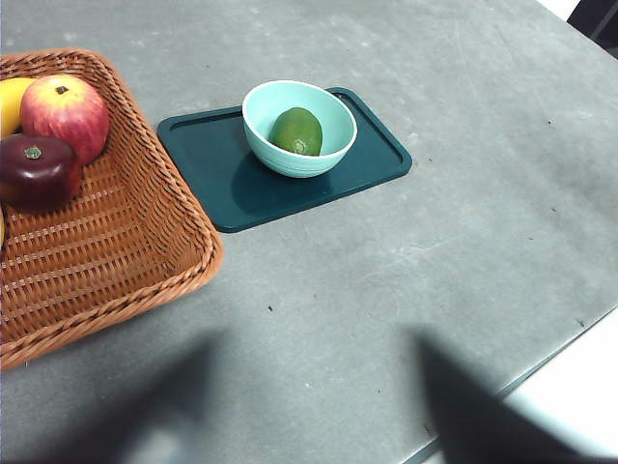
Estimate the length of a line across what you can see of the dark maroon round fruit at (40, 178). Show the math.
True size ≈ 5.7 cm
Edges: (40, 136), (40, 210)
Apparent size = 210 - 136 = 74 px
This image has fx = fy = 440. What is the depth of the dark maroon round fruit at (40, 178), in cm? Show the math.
Distance from the camera = focal length · true size / apparent size = 440 · 5.7 / 74 = 33.9 cm
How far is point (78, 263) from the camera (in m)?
0.352
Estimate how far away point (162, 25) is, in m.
0.595
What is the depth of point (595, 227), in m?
0.549
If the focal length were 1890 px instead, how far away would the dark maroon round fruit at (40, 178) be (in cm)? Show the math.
Distance from the camera = focal length · true size / apparent size = 1890 · 5.7 / 74 = 145.6 cm
